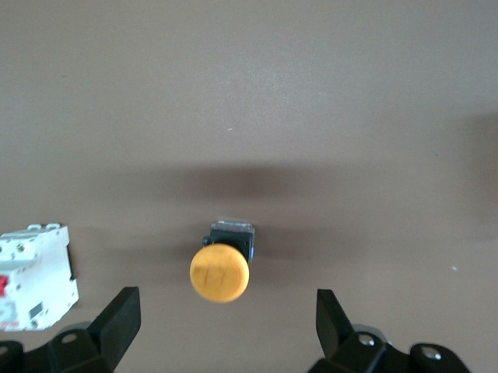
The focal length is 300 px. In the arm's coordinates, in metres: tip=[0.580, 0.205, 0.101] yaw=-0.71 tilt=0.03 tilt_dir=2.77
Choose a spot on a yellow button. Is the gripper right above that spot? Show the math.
Yellow button: pixel (219, 267)
Where the gripper would land: (235, 273)
Gap right in the image ≈ -0.010 m
Gap up in the image ≈ 0.004 m
Image right, in the arm's axes = (cos(yaw), sin(yaw)) = (cos(-0.71), sin(-0.71)) = (0.758, -0.652)
Image up, in the arm's axes = (-sin(yaw), cos(yaw)) = (0.652, 0.758)
Move = gap right × image right + gap up × image up = -0.010 × (0.758, -0.652) + 0.004 × (0.652, 0.758) = (-0.005, 0.010) m
Target = tip + move = (0.580, 0.205) + (-0.005, 0.010) = (0.575, 0.215) m
Distance to move = √((-0.005)² + 0.010²) = 0.011 m
Lined up (within 0.02 m)? 0.011 < 0.02, so yes
